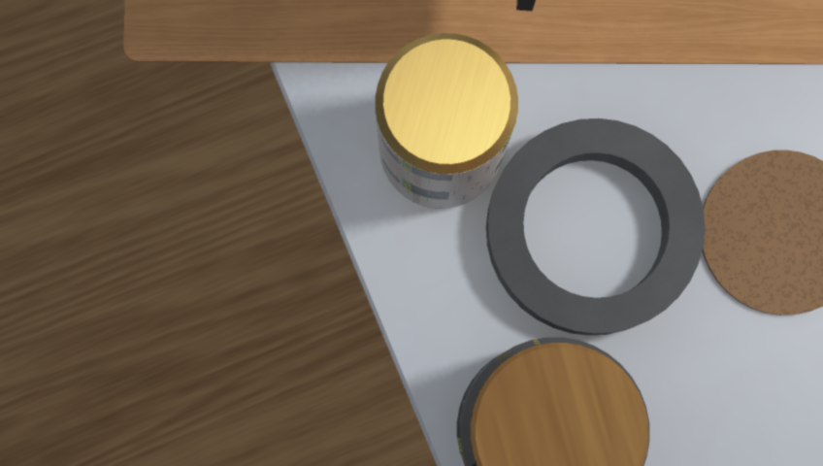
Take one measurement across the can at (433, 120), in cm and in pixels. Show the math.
True size ≈ 6.3 cm
Endpoints: (377, 120), (515, 120)
Size in pixels = 515 - 377 = 138 px
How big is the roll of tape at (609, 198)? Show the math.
True size ≈ 11.4 cm
Endpoints: (547, 324), (644, 130)
Size in pixels = √((644 - 547)² + (324 - 130)²) = 217 px
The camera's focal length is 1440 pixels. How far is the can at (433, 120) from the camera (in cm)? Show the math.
Distance = focal length × true size / size in pixels = 1440 × 6.3 / 138 = 65.7 cm
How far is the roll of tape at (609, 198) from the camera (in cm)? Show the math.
Distance = focal length × true size / size in pixels = 1440 × 11.4 / 217 = 75.6 cm
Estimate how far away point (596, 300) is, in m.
0.745
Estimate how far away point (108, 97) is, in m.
1.648
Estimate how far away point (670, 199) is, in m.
0.751
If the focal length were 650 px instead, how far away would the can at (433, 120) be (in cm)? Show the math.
Distance = focal length × true size / size in pixels = 650 × 6.3 / 138 = 29.7 cm
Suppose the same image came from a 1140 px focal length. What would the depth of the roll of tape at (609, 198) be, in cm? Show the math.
Distance = focal length × true size / size in pixels = 1140 × 11.4 / 217 = 59.9 cm
